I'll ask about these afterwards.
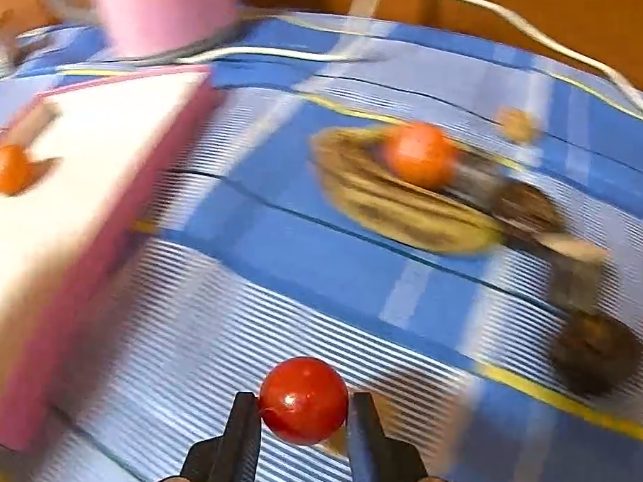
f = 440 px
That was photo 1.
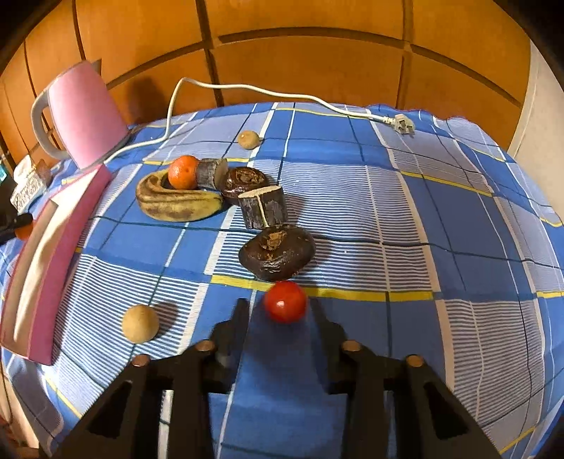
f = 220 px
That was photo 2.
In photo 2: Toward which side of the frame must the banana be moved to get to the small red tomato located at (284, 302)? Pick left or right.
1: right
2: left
1: right
